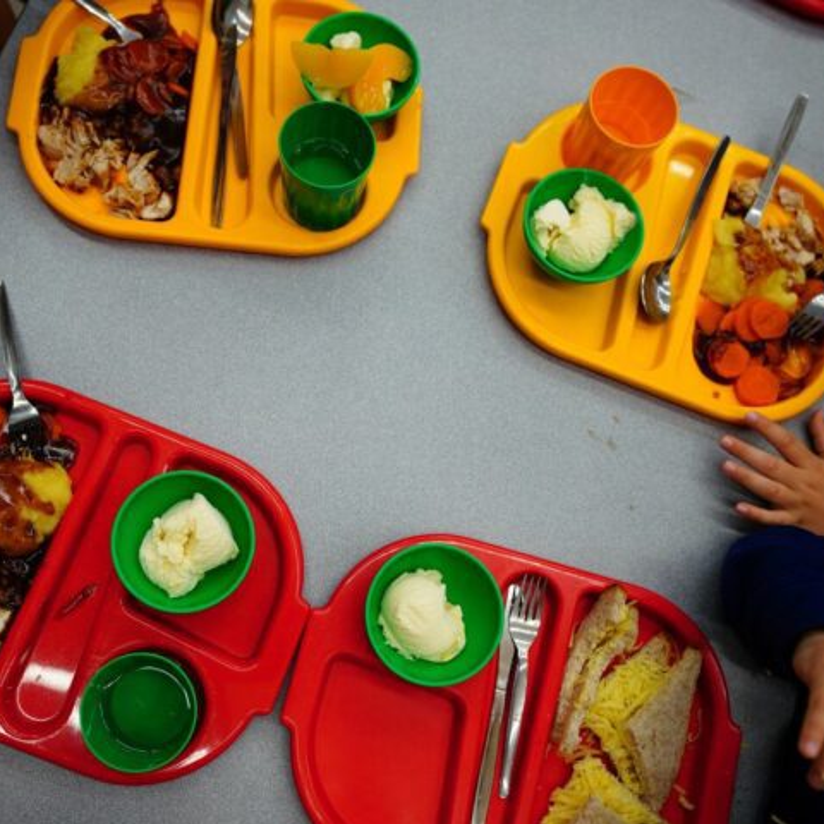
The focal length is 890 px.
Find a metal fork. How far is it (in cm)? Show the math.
Position in the image: (522, 642)
Edge pixels: (505, 797), (529, 574)
Size in the image = √((529 - 505)² + (797 - 574)²) = 224 px
Real size ≈ 18.7 cm
Depth = focal length × real size / size in the image = 890 × 18.7 / 224 = 74.3 cm
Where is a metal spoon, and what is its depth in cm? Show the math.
Position in the image: (661, 268)
Edge pixels: (648, 316), (725, 136)
Size in the image = √((725 - 648)² + (316 - 136)²) = 196 px
Real size ≈ 18.3 cm
Depth = focal length × real size / size in the image = 890 × 18.3 / 196 = 83.1 cm
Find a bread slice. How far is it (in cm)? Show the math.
Position in the image: (591, 661)
Edge pixels: (558, 747), (622, 589)
Size in the image = √((622 - 558)² + (747 - 589)²) = 170 px
Real size ≈ 14.1 cm
Depth = focal length × real size / size in the image = 890 × 14.1 / 170 = 73.8 cm
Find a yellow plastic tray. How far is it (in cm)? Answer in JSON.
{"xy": [617, 308], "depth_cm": 84.8}
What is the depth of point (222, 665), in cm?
70.9
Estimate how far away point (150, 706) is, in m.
0.70
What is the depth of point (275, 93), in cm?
87.5
